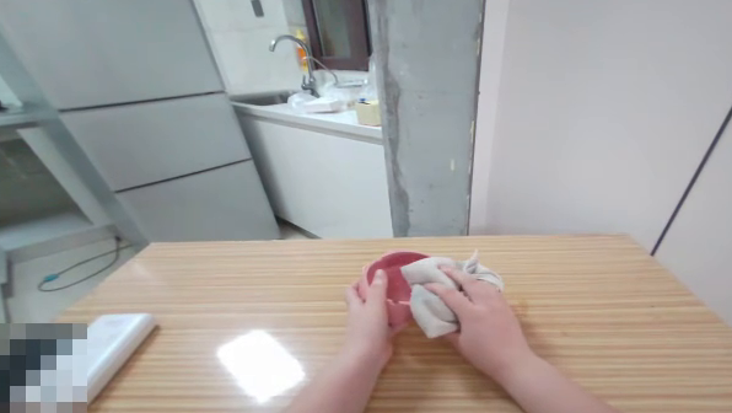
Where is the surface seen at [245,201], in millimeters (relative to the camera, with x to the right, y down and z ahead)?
(-521, -19, 1752)

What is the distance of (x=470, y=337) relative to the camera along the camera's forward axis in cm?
34.9

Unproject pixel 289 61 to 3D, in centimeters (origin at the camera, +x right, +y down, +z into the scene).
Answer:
(-38.8, -100.5, 222.9)

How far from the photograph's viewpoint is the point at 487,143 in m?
0.778

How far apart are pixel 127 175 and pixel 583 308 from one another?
1567 mm

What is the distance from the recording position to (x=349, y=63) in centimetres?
214.8

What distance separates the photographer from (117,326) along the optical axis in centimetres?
48.7

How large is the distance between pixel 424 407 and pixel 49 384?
1.534 feet

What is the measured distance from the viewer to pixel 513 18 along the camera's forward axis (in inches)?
25.15

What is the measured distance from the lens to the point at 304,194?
1803 mm

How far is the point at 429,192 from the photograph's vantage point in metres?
0.912

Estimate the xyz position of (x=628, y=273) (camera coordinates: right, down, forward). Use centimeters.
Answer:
(38.5, 12.8, 50.5)

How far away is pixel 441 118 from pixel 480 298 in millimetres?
544

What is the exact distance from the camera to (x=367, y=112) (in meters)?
1.139

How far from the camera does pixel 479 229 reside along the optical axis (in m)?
0.900
